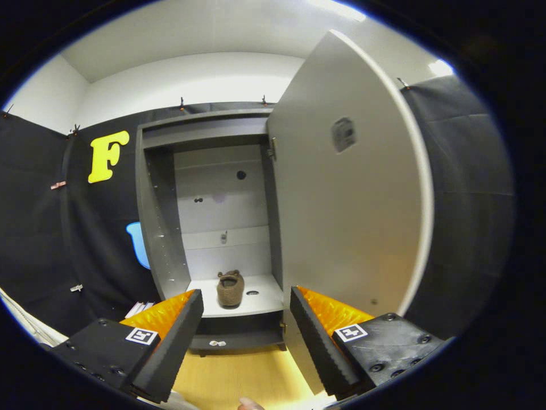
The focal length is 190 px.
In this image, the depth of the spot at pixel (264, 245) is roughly 28.5 inches.
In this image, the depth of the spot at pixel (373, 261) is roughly 6.6 inches.
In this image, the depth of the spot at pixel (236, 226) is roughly 27.1 inches.
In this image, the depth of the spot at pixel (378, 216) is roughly 6.5 inches.
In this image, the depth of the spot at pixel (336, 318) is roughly 3.4 inches.
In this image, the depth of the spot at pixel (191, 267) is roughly 25.5 inches.
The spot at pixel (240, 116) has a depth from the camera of 17.1 inches.
